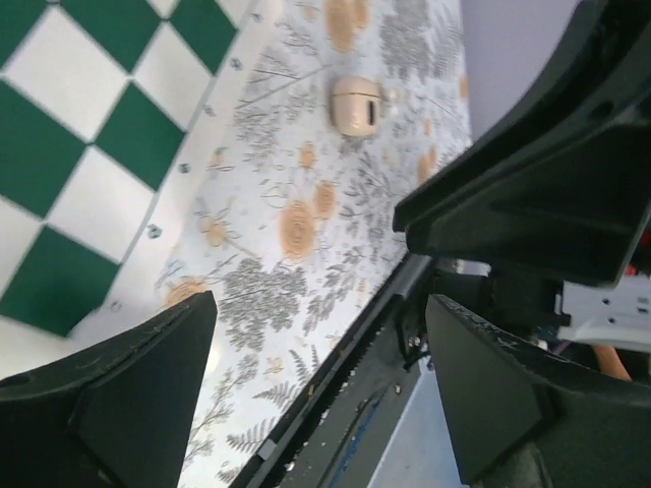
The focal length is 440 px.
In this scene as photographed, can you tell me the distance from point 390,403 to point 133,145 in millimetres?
361

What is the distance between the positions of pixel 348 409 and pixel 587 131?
0.998ft

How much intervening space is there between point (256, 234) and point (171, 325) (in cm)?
16.4

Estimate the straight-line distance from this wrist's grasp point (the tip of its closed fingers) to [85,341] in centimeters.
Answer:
10.4

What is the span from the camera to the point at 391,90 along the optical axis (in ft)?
1.42

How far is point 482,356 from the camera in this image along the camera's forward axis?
0.10m

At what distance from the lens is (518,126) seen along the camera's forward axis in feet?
0.58

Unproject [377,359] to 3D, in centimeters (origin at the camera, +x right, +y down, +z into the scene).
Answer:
(5.1, 11.3, 42.6)

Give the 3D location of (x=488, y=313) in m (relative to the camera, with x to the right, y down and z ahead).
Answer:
(0.176, 0.076, 0.472)

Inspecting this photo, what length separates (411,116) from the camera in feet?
1.58

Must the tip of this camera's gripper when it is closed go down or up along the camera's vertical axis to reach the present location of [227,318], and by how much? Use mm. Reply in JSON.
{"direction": "down", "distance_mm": 23}

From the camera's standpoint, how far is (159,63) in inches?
8.11

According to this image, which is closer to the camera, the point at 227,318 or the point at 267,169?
the point at 227,318

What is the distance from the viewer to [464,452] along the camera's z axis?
0.11m

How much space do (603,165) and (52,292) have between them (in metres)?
0.21

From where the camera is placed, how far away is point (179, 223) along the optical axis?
220 mm

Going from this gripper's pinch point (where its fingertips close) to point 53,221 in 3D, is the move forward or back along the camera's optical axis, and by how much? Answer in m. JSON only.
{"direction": "forward", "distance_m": 0.019}

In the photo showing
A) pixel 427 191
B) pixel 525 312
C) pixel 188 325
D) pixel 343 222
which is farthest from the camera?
pixel 525 312

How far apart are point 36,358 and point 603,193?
22.2 cm

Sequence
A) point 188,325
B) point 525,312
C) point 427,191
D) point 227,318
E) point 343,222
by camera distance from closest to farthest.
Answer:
point 188,325 < point 427,191 < point 227,318 < point 343,222 < point 525,312

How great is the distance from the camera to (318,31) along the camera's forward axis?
322 millimetres

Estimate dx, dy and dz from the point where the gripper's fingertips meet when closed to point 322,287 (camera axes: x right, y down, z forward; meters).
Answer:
(0.000, 0.013, 0.189)

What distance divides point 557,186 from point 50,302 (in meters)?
0.20

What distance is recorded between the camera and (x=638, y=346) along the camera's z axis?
417 millimetres

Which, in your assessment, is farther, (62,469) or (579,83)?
(579,83)

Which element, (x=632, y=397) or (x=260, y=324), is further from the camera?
(x=260, y=324)

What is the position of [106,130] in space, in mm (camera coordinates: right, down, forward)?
(-93, -48, 185)
